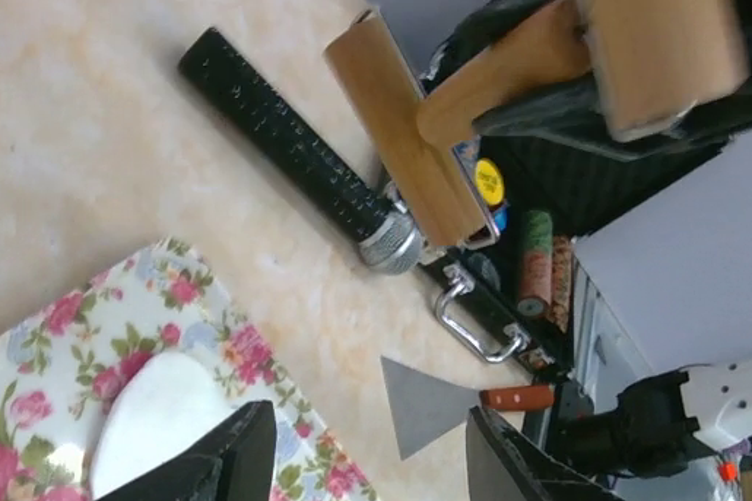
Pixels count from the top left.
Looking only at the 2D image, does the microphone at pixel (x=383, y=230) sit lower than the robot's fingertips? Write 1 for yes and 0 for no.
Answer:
0.
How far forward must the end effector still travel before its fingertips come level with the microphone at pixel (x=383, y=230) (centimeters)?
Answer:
30.7 centimeters from the fingertips.
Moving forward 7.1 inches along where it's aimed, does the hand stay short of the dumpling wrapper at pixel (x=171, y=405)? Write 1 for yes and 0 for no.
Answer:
0
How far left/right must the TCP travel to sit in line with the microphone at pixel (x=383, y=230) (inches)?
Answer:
Something like 0.5 inches to the right.
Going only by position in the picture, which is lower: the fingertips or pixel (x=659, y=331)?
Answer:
In the picture, the fingertips appear lower than pixel (x=659, y=331).
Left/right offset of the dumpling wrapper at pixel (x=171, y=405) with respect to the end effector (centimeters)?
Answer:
Approximately 10.7 centimeters to the left.
